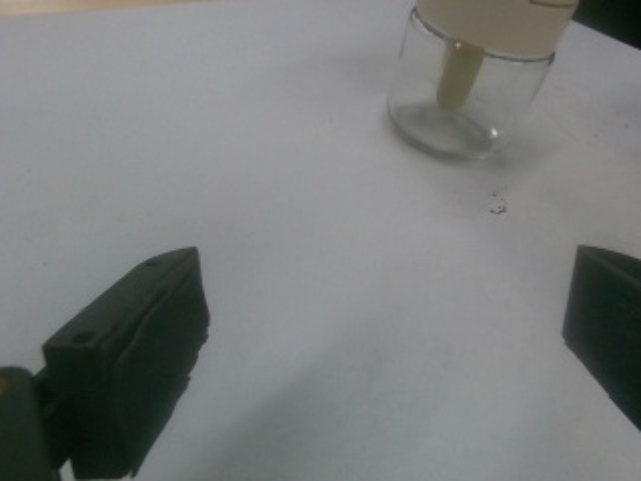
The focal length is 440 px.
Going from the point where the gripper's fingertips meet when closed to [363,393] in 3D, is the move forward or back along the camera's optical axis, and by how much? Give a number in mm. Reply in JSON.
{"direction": "forward", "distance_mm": 39}

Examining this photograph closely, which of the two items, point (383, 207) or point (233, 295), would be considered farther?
point (383, 207)

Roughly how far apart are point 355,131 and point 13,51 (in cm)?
21.6

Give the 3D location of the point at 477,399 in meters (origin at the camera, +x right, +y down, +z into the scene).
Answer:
(0.058, 0.058, 0.156)

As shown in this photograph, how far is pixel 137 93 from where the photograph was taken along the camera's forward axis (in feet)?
0.865

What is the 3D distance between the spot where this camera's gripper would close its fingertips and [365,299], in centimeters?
7.0

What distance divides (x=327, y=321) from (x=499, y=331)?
74 mm

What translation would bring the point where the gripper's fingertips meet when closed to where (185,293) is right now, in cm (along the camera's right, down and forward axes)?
(-4.1, 0.2, -3.0)

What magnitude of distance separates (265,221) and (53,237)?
0.283 feet

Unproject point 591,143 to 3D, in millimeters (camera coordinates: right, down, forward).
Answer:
(203, -73, 313)

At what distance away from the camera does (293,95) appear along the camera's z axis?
0.953 ft

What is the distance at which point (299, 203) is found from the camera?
8.53 inches

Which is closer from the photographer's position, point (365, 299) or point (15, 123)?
point (365, 299)

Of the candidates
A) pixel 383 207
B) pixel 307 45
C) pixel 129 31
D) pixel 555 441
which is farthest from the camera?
pixel 307 45

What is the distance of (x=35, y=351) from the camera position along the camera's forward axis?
0.480 ft

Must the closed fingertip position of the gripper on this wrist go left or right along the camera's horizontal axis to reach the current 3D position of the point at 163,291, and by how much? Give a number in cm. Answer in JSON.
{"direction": "left", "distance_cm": 4.3}

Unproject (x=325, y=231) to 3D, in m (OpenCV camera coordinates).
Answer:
(0.003, -0.004, 0.206)

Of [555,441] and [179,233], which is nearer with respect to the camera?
[555,441]

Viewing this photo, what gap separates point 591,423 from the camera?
155 mm

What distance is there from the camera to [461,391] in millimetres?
157

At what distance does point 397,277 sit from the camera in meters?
0.192

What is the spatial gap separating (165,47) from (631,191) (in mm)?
332

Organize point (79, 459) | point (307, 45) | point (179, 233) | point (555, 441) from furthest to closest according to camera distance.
1. point (307, 45)
2. point (179, 233)
3. point (555, 441)
4. point (79, 459)

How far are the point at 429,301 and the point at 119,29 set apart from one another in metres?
0.294

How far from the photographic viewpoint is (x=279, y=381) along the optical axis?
151mm

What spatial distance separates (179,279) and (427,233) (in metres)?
0.156

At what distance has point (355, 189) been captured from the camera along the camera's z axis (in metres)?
0.231
